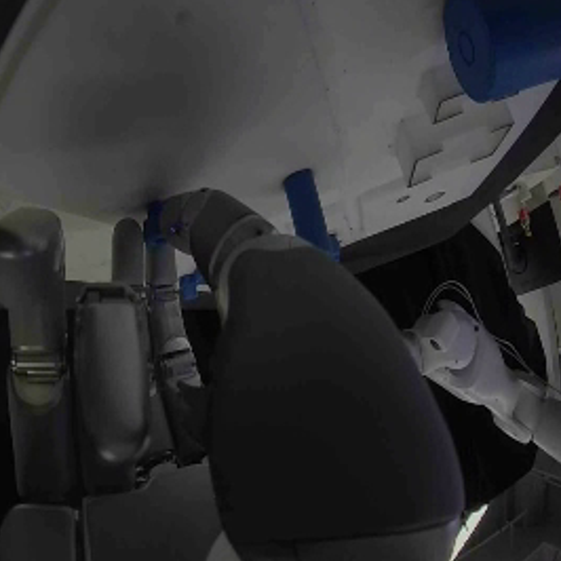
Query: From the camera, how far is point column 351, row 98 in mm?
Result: 122 millimetres
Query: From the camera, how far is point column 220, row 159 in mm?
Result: 110 millimetres
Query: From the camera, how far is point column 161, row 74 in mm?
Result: 64 millimetres
